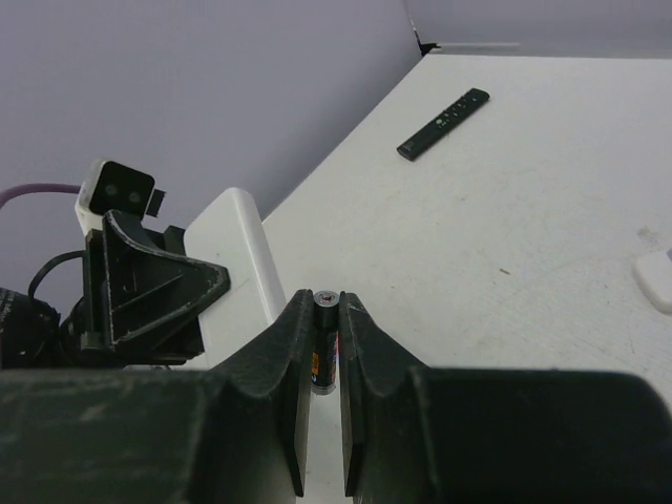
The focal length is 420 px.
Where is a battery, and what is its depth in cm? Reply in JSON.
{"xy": [326, 347], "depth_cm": 14.6}
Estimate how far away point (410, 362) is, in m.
0.085
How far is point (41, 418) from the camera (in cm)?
3.1
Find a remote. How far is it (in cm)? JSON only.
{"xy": [446, 121], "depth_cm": 61.0}
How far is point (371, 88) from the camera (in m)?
0.805
